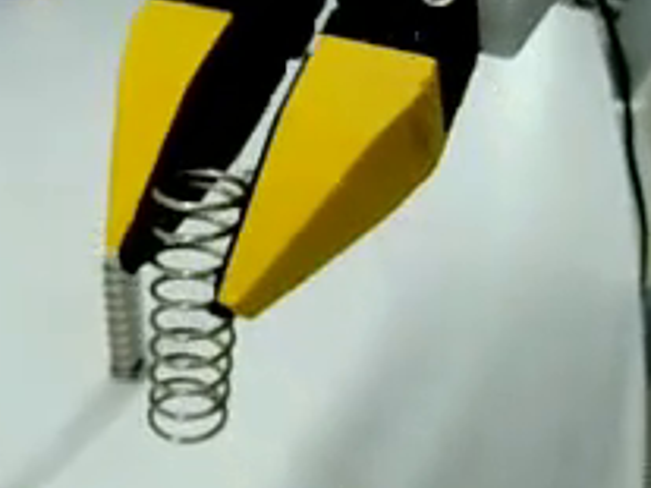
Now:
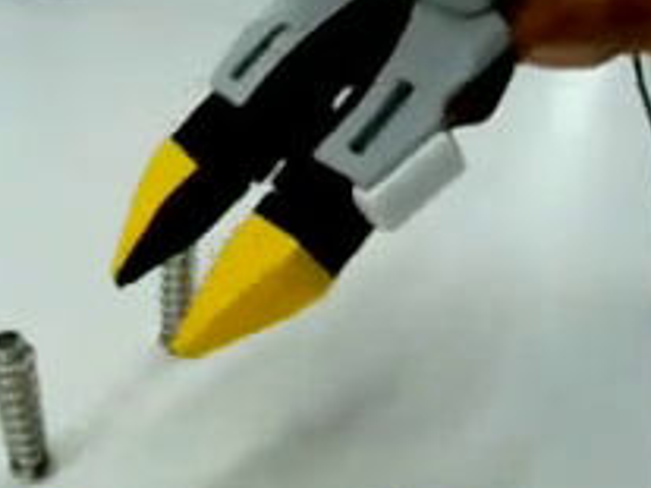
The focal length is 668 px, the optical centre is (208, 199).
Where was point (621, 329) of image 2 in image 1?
[585, 320]
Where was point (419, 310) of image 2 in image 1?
[374, 316]
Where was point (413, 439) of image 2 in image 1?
[373, 455]
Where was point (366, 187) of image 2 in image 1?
moved
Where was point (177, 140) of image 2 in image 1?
moved
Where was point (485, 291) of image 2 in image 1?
[442, 291]
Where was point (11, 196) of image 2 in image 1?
out of view
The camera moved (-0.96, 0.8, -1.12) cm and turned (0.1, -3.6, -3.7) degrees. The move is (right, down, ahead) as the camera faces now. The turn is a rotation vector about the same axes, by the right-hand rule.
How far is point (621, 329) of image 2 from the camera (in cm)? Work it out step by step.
Same point in image 1: (585, 320)
Lens distortion: too large to triangulate
Estimated depth ~ 30.1 cm
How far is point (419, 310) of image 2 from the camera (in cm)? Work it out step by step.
Same point in image 1: (374, 316)
Lens distortion: too large to triangulate
Estimated depth ~ 31.9 cm
